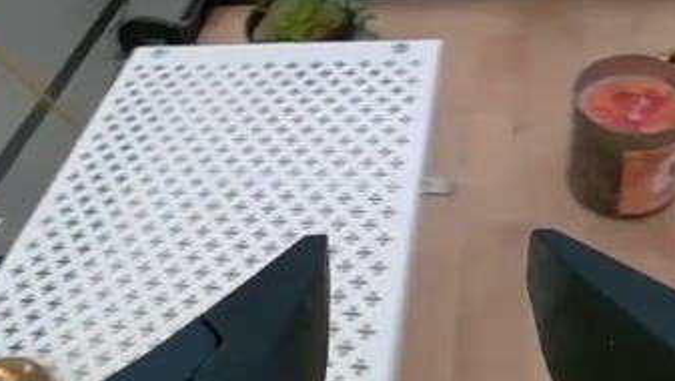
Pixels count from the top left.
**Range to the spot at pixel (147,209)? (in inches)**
Roughly 14.0 inches.

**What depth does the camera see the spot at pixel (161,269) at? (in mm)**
The depth is 327 millimetres.

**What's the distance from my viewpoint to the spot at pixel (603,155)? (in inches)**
It's 16.2 inches away.

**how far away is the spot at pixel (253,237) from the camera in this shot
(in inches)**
Maybe 13.0 inches.

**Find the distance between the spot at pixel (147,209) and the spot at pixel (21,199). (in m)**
1.721 metres

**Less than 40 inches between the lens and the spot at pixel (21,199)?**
No.

